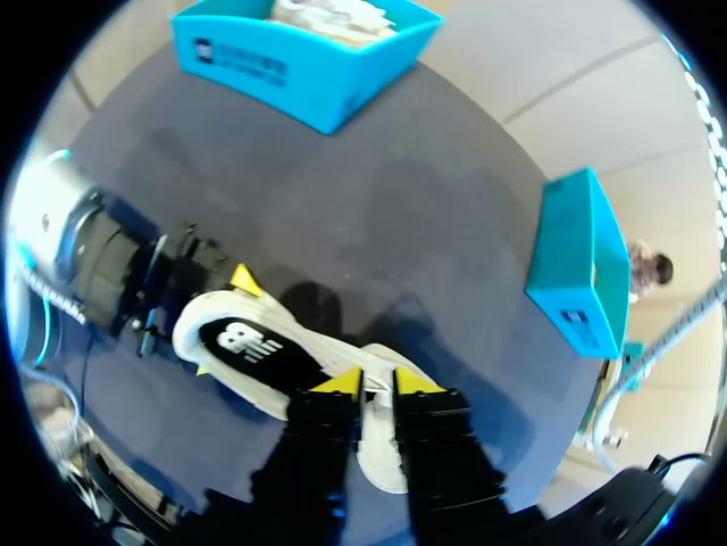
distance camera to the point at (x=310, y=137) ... 26.9 cm
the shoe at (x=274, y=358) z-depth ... 20.8 cm
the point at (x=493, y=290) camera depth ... 35.3 cm
